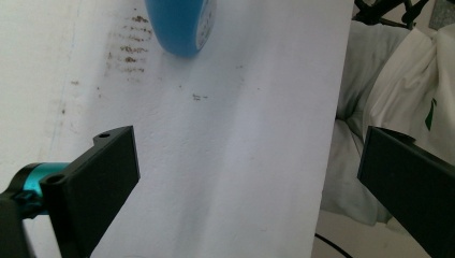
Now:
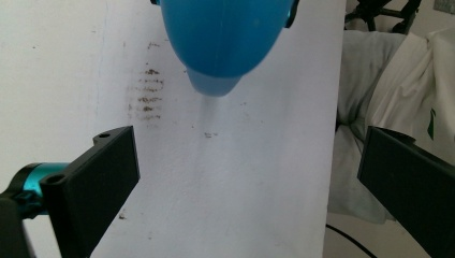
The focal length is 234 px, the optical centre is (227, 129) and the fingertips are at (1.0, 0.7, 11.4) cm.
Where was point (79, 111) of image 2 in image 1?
[49, 52]
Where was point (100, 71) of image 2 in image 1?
[79, 10]
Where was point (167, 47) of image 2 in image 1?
out of view
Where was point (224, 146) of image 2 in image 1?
[215, 112]
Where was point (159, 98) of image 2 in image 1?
[145, 49]
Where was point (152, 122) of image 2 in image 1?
[134, 75]
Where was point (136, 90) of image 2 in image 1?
[119, 38]
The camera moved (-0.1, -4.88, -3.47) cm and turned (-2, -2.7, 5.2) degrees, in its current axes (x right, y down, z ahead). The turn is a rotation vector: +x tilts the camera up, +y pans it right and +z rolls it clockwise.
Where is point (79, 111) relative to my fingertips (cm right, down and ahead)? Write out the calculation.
In image 1: (49, 52)
Lens distortion: small
With the camera's turn undone = (49, 52) rotated by (2, 2.7, -5.2) degrees = (58, 61)
Parallax in y = 61 - 111 = -50 px
Pixels from centre = 61 - 129 = -68 px
Depth = (focal length · move down - pixels from centre · move ahead) / parallax = (234 · (-4.88) - (-68) · (-3.47)) / (-50) = (-1141.92 - 235.96) / (-50) = -1377.88 / (-50) = 27.6 cm
Right of the camera = (x - centre x) · depth / focal length = (79 - 227) · 27.6 / 234 = -17.5 cm
Down from the camera = (y - centre y) · depth / focal length = (111 - 129) · 27.6 / 234 = -2.1 cm
From the fingertips = (right, down, depth) - fingertips = (-17.5, -2.1, 27.6) - (1.0, 0.7, 11.4) = (-18.5, -2.8, 16.2) cm
Would closing now pinch that exact spot? no
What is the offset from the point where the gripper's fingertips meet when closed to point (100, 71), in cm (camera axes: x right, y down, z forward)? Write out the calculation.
In image 1: (79, 10)
Lens distortion: small
With the camera's turn undone = (79, 10) rotated by (2, 2.7, -5.2) degrees = (81, 17)
Parallax in y = 17 - 71 = -54 px
Pixels from centre = 17 - 129 = -112 px
Depth = (focal length · move down - pixels from centre · move ahead) / parallax = (234 · (-4.88) - (-112) · (-3.47)) / (-54) = (-1141.92 - 388.64) / (-54) = -1530.56 / (-54) = 28.3 cm
Right of the camera ≈ -15.6 cm
Down from the camera ≈ -7.0 cm
From the fingertips = (right, down, depth) - fingertips = (-15.6, -7.0, 28.3) - (1.0, 0.7, 11.4) = (-16.6, -7.7, 16.9) cm
Would closing now pinch that exact spot? no
